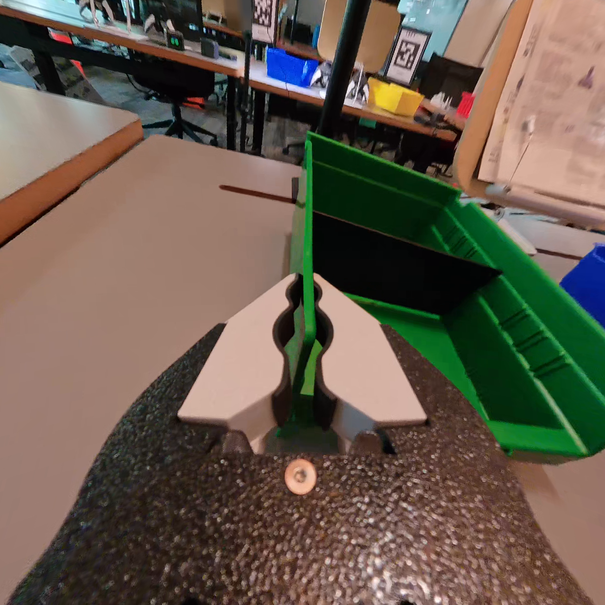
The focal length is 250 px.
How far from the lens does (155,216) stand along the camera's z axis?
31.6 cm

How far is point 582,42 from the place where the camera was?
1.058ft

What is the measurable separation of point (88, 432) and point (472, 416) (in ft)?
0.66

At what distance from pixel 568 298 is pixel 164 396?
0.27m

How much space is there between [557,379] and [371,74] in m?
2.66

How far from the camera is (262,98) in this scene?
1.51 meters

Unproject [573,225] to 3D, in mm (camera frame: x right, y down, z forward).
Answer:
(3424, -978, 3209)

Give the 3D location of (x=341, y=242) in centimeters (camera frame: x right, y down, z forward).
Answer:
(3.6, -5.5, 23.4)

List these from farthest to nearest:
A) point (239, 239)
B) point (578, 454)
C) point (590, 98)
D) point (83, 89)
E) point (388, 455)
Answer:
point (83, 89) → point (590, 98) → point (239, 239) → point (578, 454) → point (388, 455)

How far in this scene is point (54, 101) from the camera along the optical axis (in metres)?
0.42

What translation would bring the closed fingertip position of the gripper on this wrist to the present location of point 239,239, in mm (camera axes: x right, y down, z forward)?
(-80, -65, 168)

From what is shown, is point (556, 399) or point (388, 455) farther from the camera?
point (556, 399)

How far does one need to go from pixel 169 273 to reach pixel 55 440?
0.506ft

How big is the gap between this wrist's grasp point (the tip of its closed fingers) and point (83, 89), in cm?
267.2

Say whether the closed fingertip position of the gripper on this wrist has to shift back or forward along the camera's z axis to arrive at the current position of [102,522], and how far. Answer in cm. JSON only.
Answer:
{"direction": "back", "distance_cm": 10.6}

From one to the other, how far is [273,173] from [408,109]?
1498mm

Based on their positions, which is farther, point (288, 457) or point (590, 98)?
point (590, 98)

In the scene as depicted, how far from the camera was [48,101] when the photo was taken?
0.41 metres

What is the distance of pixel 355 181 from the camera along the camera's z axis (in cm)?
32.1

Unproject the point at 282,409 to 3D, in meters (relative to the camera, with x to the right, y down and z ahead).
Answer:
(-0.006, 0.031, 0.073)

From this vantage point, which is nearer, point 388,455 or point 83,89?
point 388,455

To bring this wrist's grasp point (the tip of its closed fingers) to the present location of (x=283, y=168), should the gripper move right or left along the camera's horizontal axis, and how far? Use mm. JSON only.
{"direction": "left", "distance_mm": 39}

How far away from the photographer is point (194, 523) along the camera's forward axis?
0.144 ft

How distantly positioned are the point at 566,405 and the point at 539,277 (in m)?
0.10

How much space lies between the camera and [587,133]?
1.177 feet

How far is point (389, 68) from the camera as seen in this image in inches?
80.89

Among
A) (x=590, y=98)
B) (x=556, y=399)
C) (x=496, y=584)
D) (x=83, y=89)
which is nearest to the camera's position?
(x=496, y=584)
